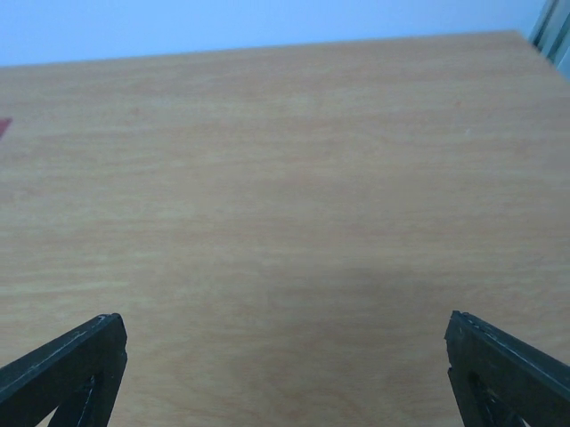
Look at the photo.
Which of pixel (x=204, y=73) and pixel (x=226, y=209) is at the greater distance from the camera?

pixel (x=204, y=73)

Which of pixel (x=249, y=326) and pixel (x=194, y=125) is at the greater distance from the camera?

pixel (x=194, y=125)

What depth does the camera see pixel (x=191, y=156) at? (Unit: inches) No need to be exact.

11

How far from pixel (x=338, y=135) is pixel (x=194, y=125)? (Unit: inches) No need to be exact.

5

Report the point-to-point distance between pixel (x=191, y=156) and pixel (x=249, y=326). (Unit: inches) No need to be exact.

6

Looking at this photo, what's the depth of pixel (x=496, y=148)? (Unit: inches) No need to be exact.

11

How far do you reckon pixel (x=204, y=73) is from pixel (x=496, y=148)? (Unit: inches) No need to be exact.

12

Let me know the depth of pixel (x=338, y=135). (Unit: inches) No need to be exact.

12

